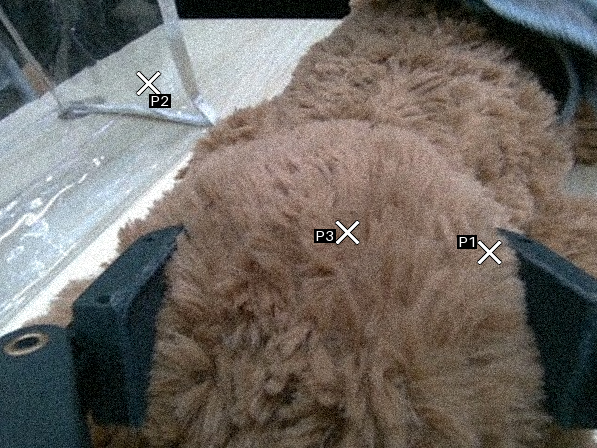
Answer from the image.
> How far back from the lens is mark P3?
7.5 cm
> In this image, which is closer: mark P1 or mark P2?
mark P1
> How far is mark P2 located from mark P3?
31.1 cm
